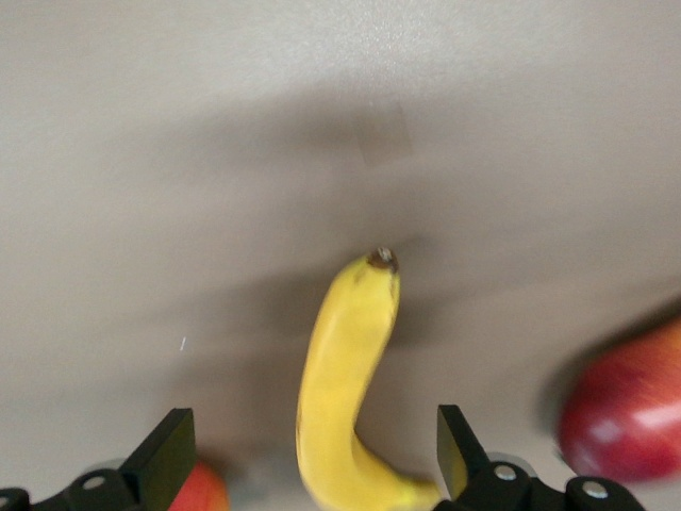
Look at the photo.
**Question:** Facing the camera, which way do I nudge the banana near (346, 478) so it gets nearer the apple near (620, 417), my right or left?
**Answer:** left

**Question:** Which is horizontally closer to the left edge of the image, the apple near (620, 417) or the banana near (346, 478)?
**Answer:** the banana

